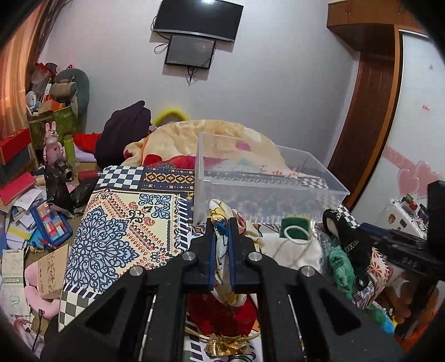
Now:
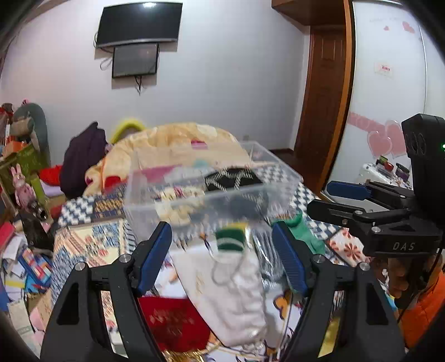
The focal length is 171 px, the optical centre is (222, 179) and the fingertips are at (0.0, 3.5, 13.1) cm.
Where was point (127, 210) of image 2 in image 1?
[204, 181]
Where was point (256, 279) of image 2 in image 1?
[318, 264]
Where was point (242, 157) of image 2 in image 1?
[283, 166]
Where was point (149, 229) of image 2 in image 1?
[208, 207]
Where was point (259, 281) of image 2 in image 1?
[319, 267]
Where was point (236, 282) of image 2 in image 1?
[298, 265]
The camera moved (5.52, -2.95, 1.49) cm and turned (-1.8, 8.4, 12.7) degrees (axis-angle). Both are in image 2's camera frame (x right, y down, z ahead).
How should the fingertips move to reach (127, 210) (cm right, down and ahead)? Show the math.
In image 1: (204, 181)
Lens distortion: too large to triangulate
Depth ≈ 16.4 cm
Right of the camera ≈ -10.4 cm
Down from the camera ≈ 3.3 cm
Offset = (right, down, depth) − fingertips = (-10.4, 3.3, 16.4) − (0.0, 3.5, 13.1) = (-10.4, -0.2, 3.3) cm
If I closed now, would that point be between the fingertips? no
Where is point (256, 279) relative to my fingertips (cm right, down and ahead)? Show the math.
In image 1: (318, 264)
Lens distortion: too large to triangulate
Depth ≈ 12.7 cm
Right of the camera ≈ 2.9 cm
Down from the camera ≈ 8.5 cm
Offset = (right, down, depth) − fingertips = (2.9, 8.5, 12.7) − (0.0, 3.5, 13.1) = (2.9, 5.0, -0.4) cm
If I closed now, would that point be between the fingertips? no
